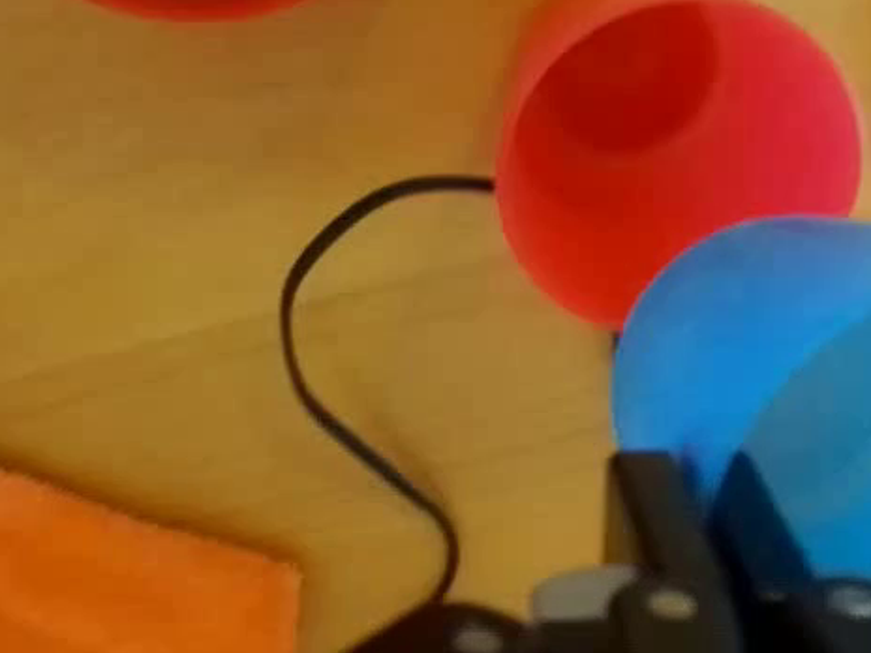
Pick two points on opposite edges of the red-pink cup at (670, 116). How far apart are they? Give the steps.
Real size ≈ 8.5 cm
Endpoints: (498, 205), (815, 43)
Size in the image = sqrt((815 - 498)^2 + (205 - 43)^2) = 356 px
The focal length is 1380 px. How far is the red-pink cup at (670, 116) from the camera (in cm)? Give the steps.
Distance = focal length * real size / size in the image = 1380 * 8.5 / 356 = 32.9 cm
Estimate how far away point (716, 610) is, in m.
0.125
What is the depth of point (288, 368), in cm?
40.3
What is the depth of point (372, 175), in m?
0.375
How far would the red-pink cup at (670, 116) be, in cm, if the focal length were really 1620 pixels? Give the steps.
Distance = focal length * real size / size in the image = 1620 * 8.5 / 356 = 38.7 cm
